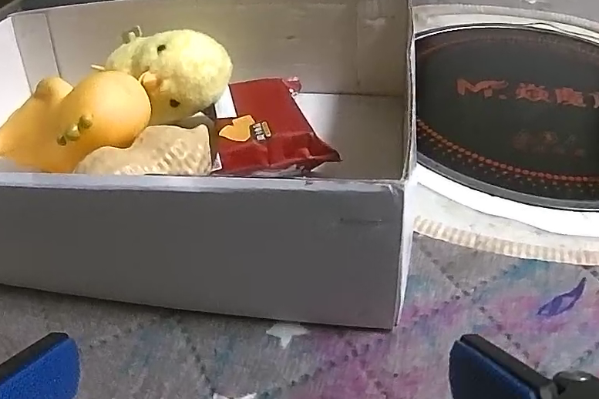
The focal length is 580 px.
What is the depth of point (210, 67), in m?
0.28
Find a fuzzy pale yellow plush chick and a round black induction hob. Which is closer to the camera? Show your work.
Fuzzy pale yellow plush chick: pixel (183, 68), depth ≈ 27.9 cm
Round black induction hob: pixel (526, 114), depth ≈ 32.0 cm
Depths: 27.9 < 32.0
Answer: fuzzy pale yellow plush chick
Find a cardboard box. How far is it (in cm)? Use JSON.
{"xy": [316, 249], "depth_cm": 18.5}
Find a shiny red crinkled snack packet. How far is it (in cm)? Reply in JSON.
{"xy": [264, 135], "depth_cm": 27.0}
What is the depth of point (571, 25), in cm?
41.9
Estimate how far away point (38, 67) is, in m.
0.38
